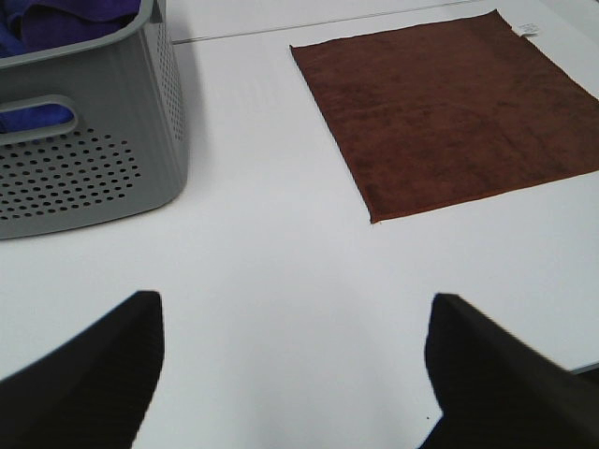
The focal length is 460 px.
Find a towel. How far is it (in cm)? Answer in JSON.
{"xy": [448, 113], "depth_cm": 56.5}
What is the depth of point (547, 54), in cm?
64.8
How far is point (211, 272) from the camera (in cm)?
42.5
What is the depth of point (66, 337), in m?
0.386
